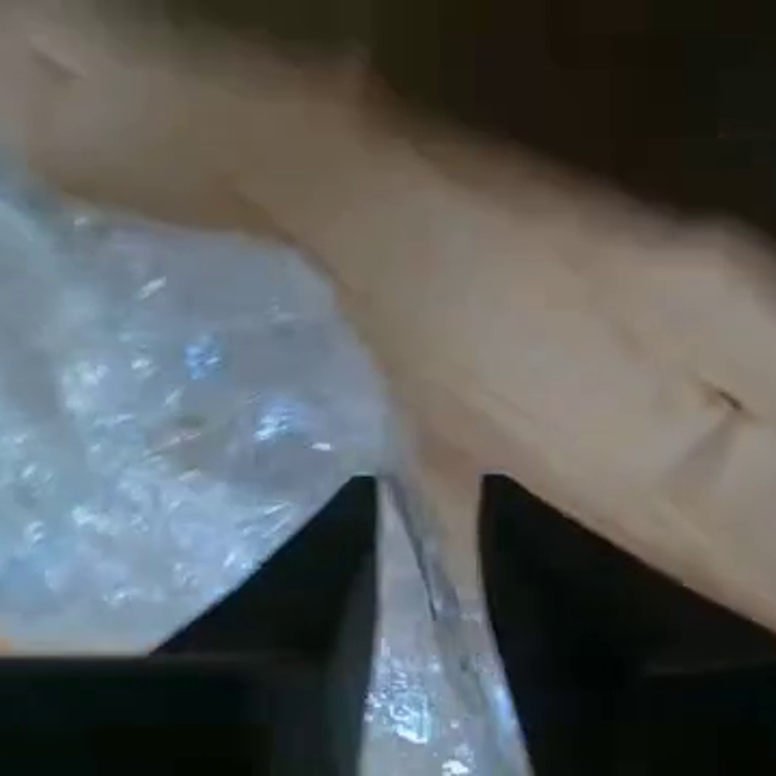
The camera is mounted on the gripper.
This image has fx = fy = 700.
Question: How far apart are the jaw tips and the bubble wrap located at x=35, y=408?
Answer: ~18 centimetres

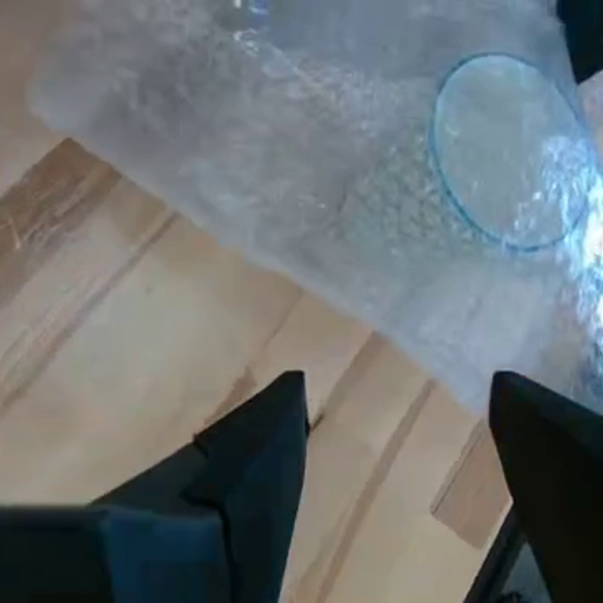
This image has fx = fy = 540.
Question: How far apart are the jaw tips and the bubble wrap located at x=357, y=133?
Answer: ~24 centimetres

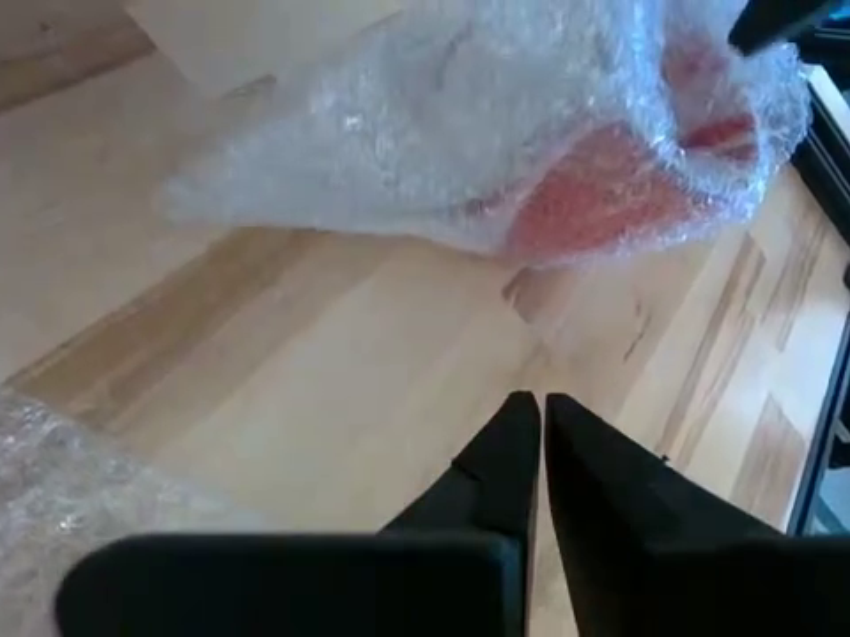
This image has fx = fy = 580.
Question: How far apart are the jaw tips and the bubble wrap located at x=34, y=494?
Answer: ~15 centimetres

